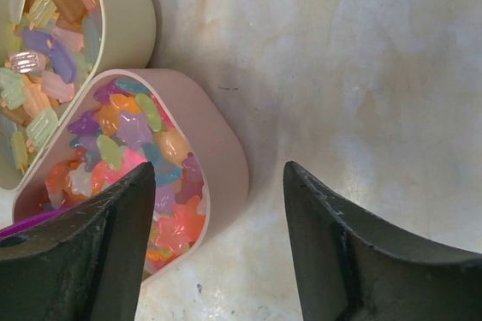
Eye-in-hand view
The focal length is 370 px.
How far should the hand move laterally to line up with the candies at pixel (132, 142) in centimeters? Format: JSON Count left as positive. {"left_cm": 4.7}
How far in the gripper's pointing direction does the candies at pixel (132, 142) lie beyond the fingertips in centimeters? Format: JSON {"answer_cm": 3.5}
